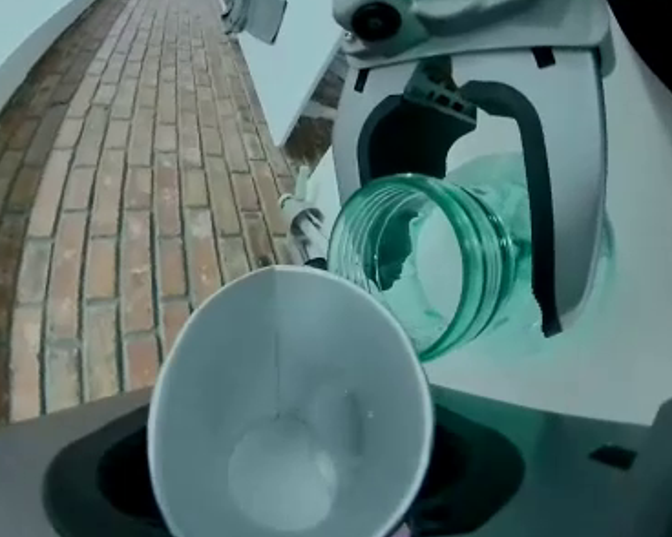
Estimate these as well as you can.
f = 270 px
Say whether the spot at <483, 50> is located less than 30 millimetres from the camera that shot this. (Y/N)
N

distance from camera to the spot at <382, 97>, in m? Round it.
0.10 metres

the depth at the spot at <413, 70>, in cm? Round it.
9 centimetres

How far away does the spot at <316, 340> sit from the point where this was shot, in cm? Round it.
11 centimetres

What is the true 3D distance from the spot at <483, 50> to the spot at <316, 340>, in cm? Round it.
12 centimetres

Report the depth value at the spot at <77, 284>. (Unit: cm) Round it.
30 centimetres

